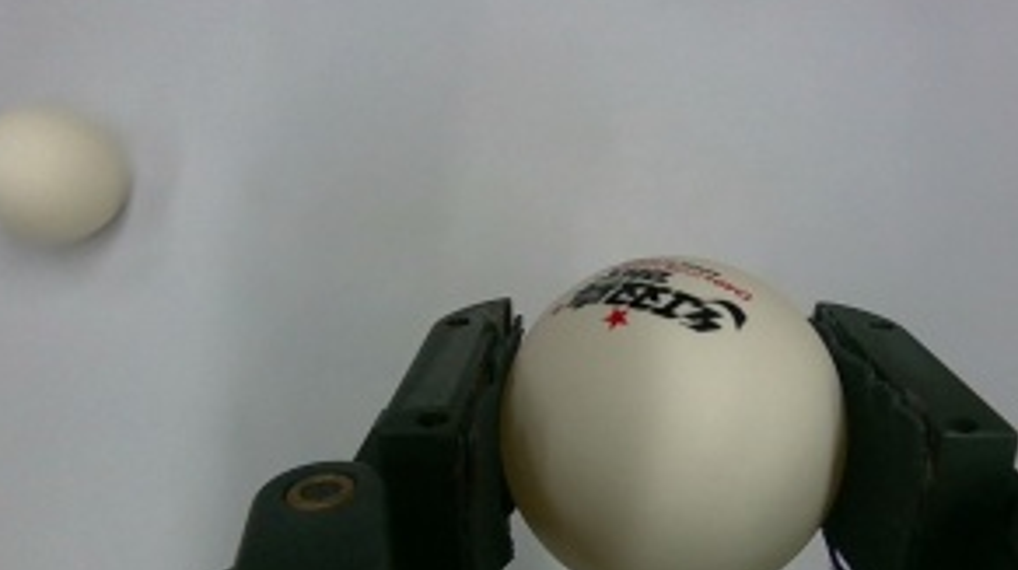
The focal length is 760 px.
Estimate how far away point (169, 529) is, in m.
0.23
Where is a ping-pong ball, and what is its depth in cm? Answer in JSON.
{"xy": [669, 435], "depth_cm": 6.8}
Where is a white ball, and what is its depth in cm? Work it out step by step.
Position in the image: (47, 162)
Opposite edges: (0, 220), (96, 123)
Span in the image = √((96 - 0)² + (220 - 123)²) = 136 px
Actual span ≈ 3.9 cm
Depth = focal length × actual span / span in the image = 760 × 3.9 / 136 = 21.8 cm
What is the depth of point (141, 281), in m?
0.24
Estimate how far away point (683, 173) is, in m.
0.25
